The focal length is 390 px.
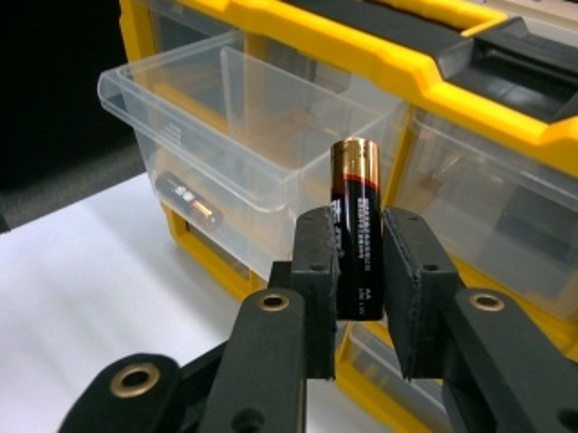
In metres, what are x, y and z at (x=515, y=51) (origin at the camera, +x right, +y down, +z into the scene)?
(0.119, -0.087, 0.195)

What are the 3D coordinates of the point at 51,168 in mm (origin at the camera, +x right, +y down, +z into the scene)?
(-872, -177, 1522)

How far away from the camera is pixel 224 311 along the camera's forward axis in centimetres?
43.7

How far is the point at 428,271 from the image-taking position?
74 mm

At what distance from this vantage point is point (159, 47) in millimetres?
332

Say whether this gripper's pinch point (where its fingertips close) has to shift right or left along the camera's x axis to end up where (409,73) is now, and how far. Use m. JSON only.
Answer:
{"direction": "right", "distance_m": 0.035}

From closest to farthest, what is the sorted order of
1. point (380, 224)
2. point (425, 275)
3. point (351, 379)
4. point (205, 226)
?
1. point (425, 275)
2. point (380, 224)
3. point (205, 226)
4. point (351, 379)

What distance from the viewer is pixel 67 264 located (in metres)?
0.477

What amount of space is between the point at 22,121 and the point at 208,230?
1.423m

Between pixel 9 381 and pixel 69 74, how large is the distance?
4.147 feet

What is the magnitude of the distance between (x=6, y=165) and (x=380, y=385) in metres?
1.494

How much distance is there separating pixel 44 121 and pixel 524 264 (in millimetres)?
1575

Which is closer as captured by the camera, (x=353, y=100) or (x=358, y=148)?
(x=358, y=148)

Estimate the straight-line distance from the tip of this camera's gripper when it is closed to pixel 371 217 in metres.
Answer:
0.010

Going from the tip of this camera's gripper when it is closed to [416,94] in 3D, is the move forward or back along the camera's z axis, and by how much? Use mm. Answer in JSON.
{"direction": "forward", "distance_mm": 64}

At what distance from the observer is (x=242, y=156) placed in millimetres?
150

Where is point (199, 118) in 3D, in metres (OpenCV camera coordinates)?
(-0.055, -0.061, 0.250)

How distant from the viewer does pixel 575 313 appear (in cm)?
18.0

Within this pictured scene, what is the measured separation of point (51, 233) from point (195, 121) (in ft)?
1.424

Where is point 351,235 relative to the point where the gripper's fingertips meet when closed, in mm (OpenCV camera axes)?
(-1, -3, 0)

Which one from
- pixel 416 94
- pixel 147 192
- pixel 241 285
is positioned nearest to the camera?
pixel 416 94

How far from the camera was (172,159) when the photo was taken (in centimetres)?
22.0

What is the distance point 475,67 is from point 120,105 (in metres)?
0.178

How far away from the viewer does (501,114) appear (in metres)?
0.158

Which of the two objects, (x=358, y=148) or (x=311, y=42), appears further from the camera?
(x=311, y=42)

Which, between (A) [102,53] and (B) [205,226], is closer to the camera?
(B) [205,226]

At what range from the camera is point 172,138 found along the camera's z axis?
17.1 cm
